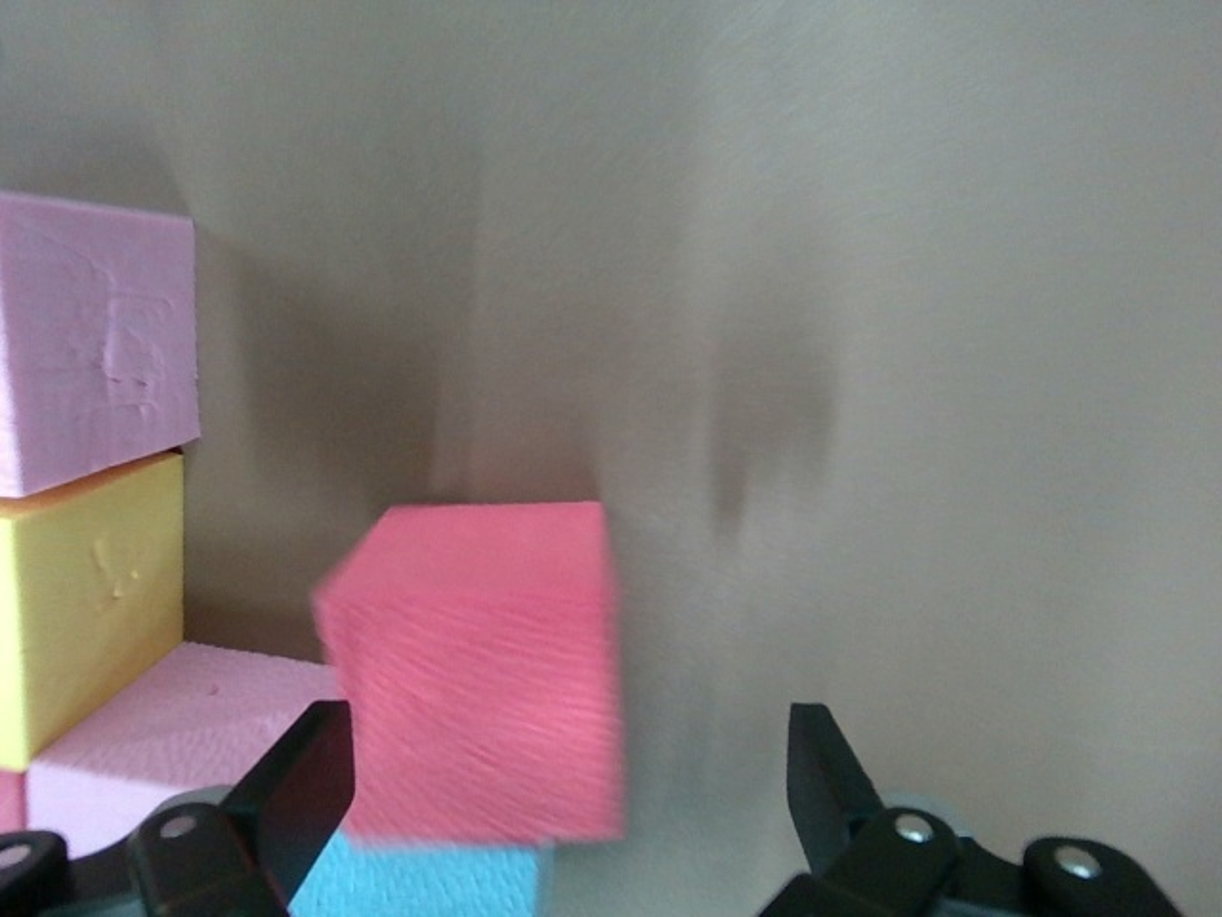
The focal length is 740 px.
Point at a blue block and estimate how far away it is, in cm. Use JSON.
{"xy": [354, 879], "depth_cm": 17.0}
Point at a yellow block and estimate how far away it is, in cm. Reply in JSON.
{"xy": [90, 549], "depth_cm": 17.5}
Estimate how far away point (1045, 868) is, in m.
0.10
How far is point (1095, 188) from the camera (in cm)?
18.3
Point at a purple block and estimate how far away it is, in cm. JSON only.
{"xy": [210, 707], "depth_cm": 19.3}
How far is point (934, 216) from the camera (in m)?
0.19
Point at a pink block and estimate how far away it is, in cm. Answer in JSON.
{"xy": [96, 277], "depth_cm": 16.3}
